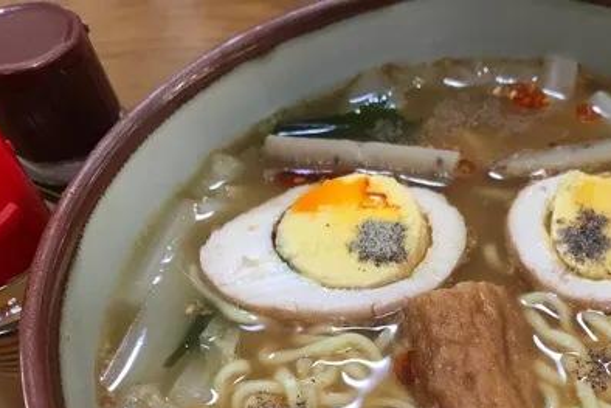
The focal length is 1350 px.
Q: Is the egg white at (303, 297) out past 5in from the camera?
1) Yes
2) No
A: 1
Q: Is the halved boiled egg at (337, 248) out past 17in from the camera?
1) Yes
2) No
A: 2
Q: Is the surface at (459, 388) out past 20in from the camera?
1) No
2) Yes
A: 1
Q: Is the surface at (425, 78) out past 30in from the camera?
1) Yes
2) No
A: 2
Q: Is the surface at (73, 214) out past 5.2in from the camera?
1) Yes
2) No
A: 1
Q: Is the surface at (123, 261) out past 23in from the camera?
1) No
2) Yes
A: 1
